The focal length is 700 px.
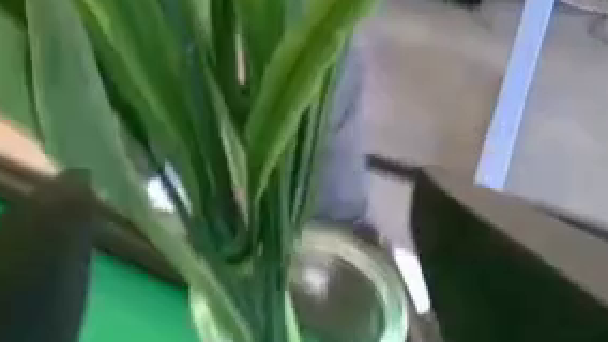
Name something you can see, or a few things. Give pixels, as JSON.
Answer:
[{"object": "clear glass vase", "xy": [294, 332]}]

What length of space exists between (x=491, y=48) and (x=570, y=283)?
8.069 feet

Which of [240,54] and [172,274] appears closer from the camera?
[240,54]

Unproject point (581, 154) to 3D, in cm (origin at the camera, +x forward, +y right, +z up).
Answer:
(199.9, 71.5, 5.2)

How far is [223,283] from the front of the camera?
0.14 metres

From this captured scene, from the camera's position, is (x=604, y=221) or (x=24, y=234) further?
(x=604, y=221)

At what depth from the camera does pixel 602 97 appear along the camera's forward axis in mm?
2241

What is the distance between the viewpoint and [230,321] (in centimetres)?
14.8

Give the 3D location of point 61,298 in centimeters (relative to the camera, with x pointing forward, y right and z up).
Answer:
(8.4, -3.0, -1.6)

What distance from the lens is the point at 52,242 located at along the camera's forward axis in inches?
3.12

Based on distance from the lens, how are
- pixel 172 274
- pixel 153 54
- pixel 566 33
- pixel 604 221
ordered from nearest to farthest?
pixel 153 54 < pixel 172 274 < pixel 604 221 < pixel 566 33

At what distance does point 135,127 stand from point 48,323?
0.04m

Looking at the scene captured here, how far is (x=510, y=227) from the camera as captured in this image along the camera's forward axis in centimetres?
8.7

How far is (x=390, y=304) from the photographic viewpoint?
6.59 inches

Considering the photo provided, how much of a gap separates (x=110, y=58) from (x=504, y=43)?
2493mm

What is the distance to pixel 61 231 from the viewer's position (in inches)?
3.21

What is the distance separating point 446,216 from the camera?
9.9cm

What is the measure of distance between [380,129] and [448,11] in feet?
2.81
